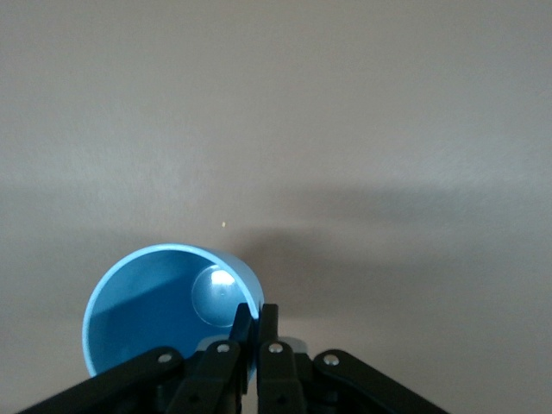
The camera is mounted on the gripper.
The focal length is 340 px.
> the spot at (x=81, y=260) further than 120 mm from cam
Yes.
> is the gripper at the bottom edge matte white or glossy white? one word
Black
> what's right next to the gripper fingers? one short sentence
A light-blue cup is right next to the gripper fingers.
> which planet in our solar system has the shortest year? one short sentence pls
Mercury has the shortest year.
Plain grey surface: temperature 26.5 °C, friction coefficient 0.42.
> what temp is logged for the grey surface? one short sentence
The grey surface is logged at 26.5 °C.
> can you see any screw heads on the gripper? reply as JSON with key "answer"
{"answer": "yes"}
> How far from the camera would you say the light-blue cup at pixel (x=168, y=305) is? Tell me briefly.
The camera is separated from the light-blue cup at pixel (x=168, y=305) by 199 mm.
